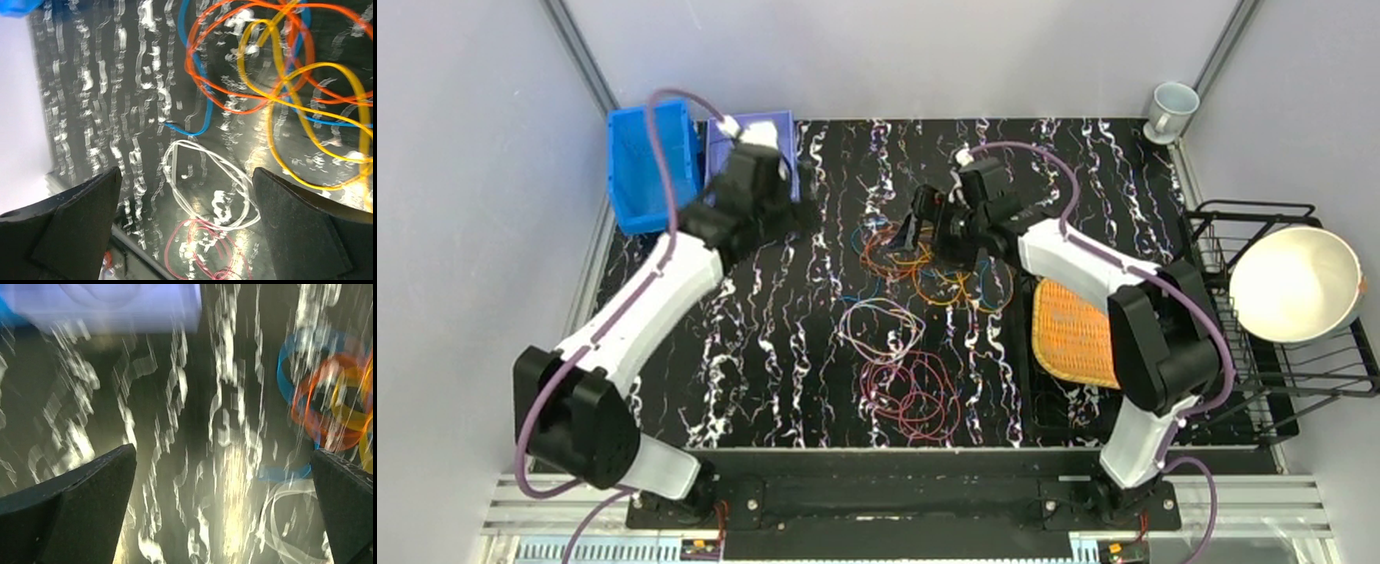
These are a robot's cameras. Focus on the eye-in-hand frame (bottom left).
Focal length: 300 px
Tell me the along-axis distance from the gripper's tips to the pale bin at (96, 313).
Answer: 0.173 metres
